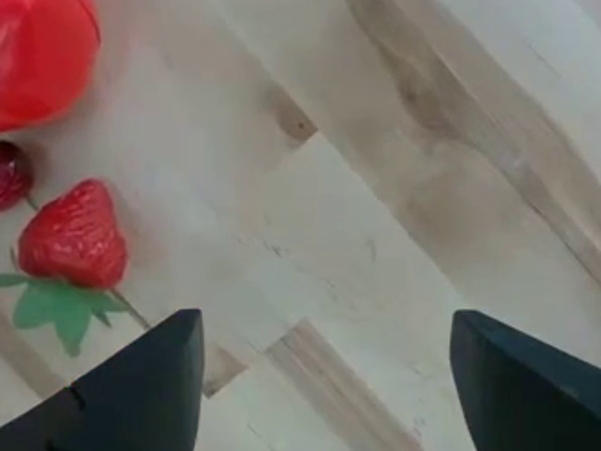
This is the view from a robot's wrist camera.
From this photo, how wide is the strawberry seen at (73, 237)?
27 millimeters
